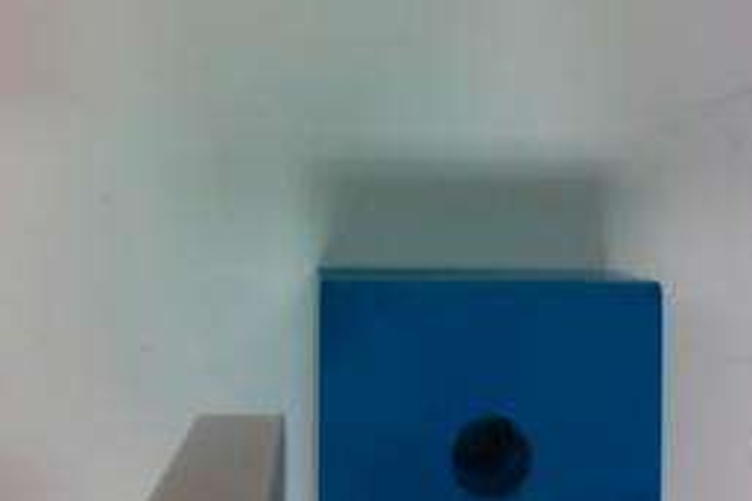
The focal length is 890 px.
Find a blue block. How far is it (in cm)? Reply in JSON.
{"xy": [431, 353], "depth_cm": 16.7}
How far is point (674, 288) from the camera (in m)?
0.20
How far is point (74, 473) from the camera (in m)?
0.20
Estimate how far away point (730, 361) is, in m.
0.20
